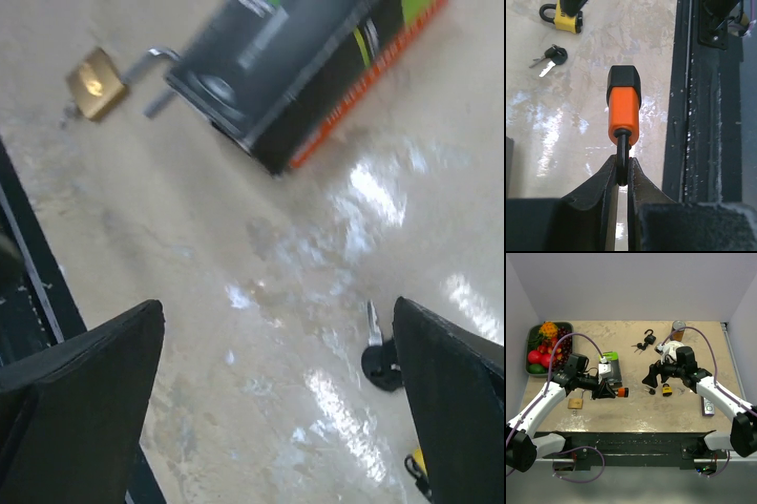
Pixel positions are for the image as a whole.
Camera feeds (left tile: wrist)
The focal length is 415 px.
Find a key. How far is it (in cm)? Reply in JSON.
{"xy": [382, 358], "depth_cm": 27.0}
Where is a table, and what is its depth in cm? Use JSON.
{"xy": [252, 242], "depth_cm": 33.2}
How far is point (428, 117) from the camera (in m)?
0.300
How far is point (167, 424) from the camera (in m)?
0.330
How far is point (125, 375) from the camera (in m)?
0.114
